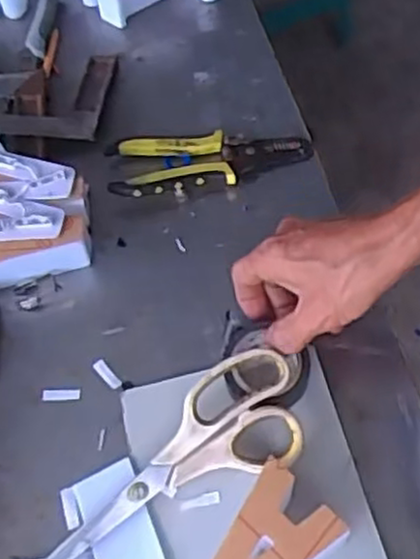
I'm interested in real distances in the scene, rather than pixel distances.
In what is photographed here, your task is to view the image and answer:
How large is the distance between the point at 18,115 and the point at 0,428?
274 mm

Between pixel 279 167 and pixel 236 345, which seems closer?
pixel 236 345

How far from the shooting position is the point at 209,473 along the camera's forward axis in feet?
1.581

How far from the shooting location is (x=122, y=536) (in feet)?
1.540

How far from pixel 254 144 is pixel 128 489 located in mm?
297

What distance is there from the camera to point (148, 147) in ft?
2.015

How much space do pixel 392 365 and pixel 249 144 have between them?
225 mm

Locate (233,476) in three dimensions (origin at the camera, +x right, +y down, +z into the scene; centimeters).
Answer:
(1.6, 12.5, 48.2)

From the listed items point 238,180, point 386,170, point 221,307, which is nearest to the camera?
point 221,307

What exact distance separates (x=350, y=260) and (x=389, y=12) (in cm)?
153.2

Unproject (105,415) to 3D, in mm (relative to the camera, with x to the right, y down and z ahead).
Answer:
(-70, 91, 515)

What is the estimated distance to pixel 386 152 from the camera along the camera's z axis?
1588 millimetres

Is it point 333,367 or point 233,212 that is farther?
point 233,212

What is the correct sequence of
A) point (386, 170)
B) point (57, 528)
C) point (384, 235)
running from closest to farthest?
point (384, 235) < point (57, 528) < point (386, 170)

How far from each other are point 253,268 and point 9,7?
1.372 feet

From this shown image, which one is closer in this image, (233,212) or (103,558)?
(103,558)

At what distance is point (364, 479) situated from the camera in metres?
0.485

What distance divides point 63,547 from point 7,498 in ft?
0.169

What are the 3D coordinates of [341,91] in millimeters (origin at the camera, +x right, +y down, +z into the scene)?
(317, -455, 1680)

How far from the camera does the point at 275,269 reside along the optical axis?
46.5 cm

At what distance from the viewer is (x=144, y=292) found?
1.848 ft

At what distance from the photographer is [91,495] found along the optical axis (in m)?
0.486

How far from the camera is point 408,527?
47.0 cm
